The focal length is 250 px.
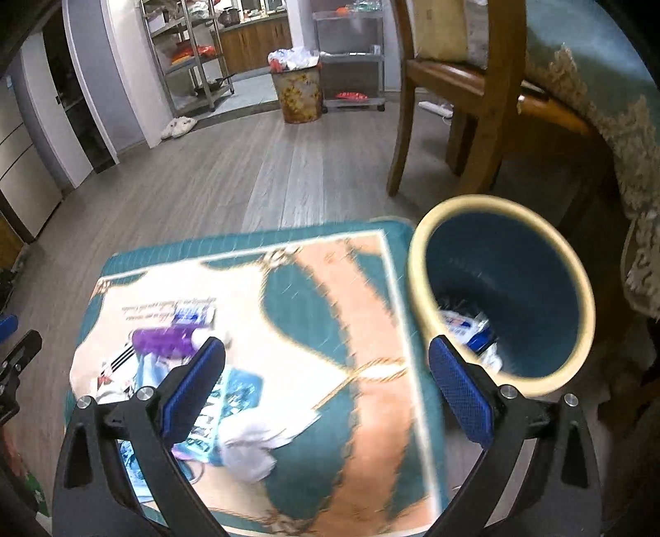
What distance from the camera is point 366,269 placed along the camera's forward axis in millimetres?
279

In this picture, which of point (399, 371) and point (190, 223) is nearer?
point (399, 371)

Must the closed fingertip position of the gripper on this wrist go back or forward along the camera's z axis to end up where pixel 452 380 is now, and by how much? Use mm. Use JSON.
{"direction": "back", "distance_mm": 46}

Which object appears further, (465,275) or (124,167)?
(124,167)

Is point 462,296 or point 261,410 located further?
point 462,296

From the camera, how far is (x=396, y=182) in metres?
0.670

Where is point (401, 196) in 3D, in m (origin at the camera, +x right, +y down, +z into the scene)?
(0.218, -0.218, 0.704)

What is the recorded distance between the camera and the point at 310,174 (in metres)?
0.807

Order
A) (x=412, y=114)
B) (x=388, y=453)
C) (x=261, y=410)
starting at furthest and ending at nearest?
(x=412, y=114), (x=261, y=410), (x=388, y=453)

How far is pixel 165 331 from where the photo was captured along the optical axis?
9.09 inches

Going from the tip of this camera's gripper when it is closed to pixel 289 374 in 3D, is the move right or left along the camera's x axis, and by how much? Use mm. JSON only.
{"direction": "left", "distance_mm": 36}

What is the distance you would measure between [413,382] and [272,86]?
2406mm

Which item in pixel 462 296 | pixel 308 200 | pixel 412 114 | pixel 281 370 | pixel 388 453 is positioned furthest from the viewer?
pixel 308 200

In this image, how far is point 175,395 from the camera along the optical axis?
0.064m

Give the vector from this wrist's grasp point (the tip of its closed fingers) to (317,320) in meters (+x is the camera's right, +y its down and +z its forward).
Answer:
(-0.011, 0.014, 0.124)

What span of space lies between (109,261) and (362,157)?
829 millimetres

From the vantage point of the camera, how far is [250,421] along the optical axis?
19.3 cm

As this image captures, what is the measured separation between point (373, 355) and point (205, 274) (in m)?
0.227

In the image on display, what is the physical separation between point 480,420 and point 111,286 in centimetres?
47.6

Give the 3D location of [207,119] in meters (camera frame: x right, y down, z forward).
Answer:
(-0.854, -1.078, 1.435)

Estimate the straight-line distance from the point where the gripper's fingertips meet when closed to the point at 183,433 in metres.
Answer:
0.085

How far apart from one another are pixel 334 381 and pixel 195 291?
0.201 meters

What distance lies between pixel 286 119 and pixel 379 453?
1338 mm

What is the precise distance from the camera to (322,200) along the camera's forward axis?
720 millimetres

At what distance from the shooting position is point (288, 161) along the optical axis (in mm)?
881

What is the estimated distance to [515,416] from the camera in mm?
49

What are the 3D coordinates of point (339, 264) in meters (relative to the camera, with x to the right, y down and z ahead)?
(0.014, -0.006, 0.287)
